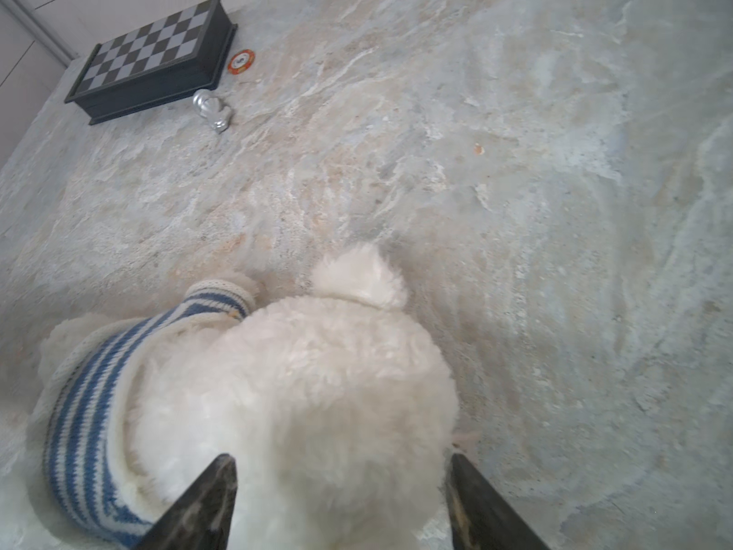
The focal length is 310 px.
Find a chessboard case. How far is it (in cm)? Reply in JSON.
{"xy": [171, 81], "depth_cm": 41.2}
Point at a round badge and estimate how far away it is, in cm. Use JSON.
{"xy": [241, 60], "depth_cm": 40.9}
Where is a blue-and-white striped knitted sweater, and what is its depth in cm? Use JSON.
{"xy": [82, 482], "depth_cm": 15.1}
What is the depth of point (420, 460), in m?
0.115
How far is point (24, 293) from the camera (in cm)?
38.3
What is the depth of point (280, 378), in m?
0.125
